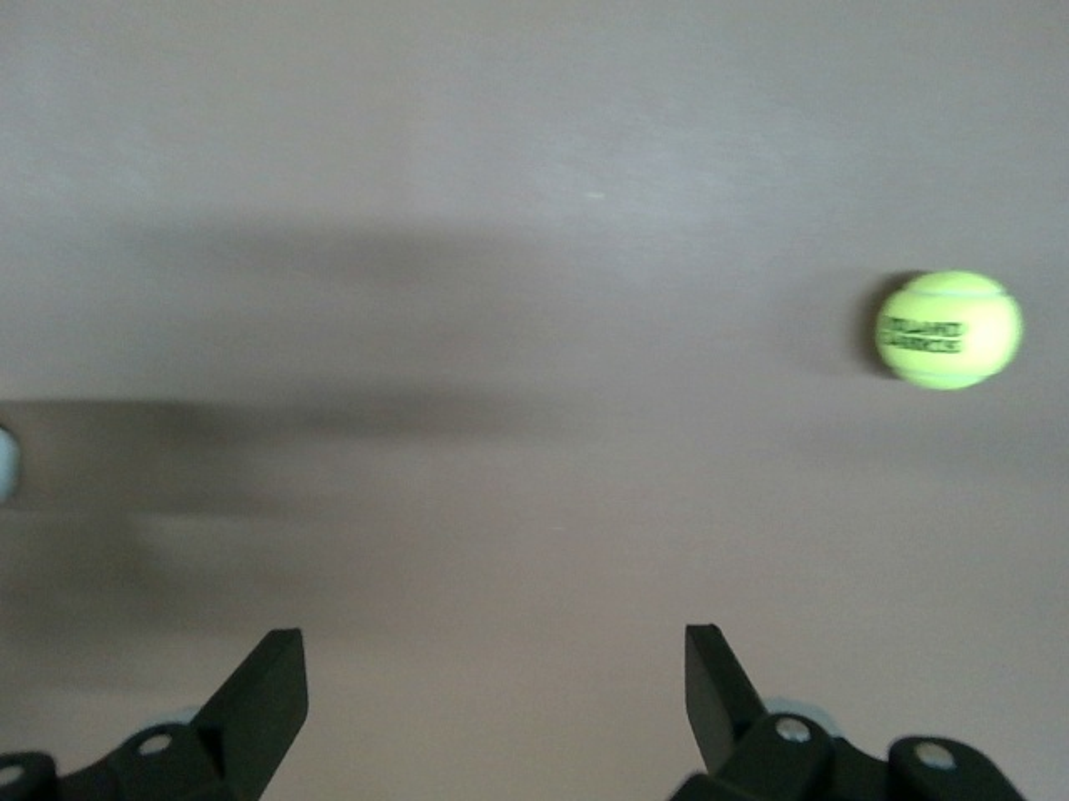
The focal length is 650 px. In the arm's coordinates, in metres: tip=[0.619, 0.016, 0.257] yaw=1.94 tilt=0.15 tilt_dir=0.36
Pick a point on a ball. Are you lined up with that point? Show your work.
Ball: at (949, 329)
Going straight down, the gripper lands at: (517, 391)
Error right in the image ≈ 0.237 m
Error up in the image ≈ 0.045 m
Image right, in the arm's axes = (cos(yaw), sin(yaw)) = (cos(1.94), sin(1.94)) = (-0.361, 0.933)
Image up, in the arm's axes = (-sin(yaw), cos(yaw)) = (-0.933, -0.361)
Move = error right * image right + error up * image up = 0.237 * (-0.361, 0.933) + 0.045 * (-0.933, -0.361) = (-0.128, 0.205) m
Goal = tip + move = (0.619, 0.016) + (-0.128, 0.205) = (0.491, 0.221) m
Distance to move = sqrt((-0.128)^2 + 0.205^2) = 0.242 m
Lined up (within 0.02 m)? 0.242 >= 0.02, so no
